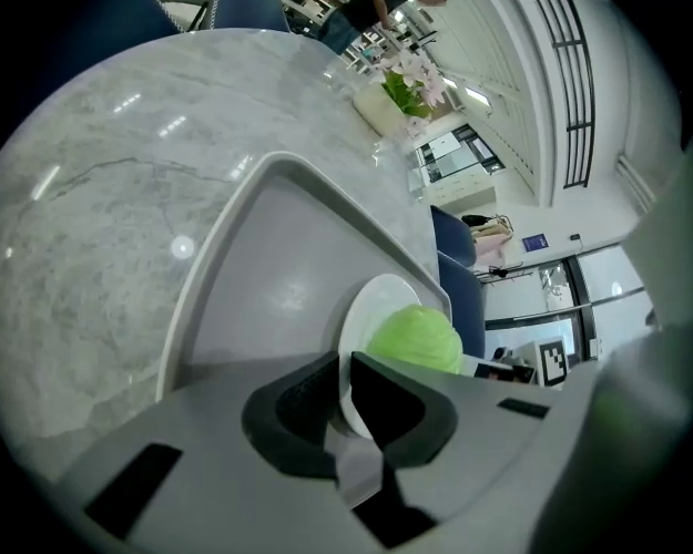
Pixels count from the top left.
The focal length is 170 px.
Question: Camera distance of the cabbage at (417, 338)? No need to be exact.
Answer: I'd estimate 0.12 m.

Question: nearer the camera? the spot at (319, 187) or the spot at (212, 262)
Answer: Should be the spot at (212, 262).

Question: So is the spot at (299, 257) further from the camera than 0.05 m, would you say? Write 1 for yes and 0 for no.
Answer: 1

Question: How much extra depth does the spot at (481, 193) have over the spot at (482, 320)? No need to be exact.
Answer: Something like 2.33 m.

Question: What's the 3D distance the cabbage at (417, 338) to the spot at (212, 262)? No need to be exact.
Answer: It's about 0.14 m.

Question: Is it the spot at (419, 272) or the spot at (236, 151) that's closer to the camera?
Answer: It's the spot at (236, 151).

Question: Now find how far the spot at (299, 257) is from the spot at (319, 187). No need to be exact.
Answer: Best guess: 0.06 m.

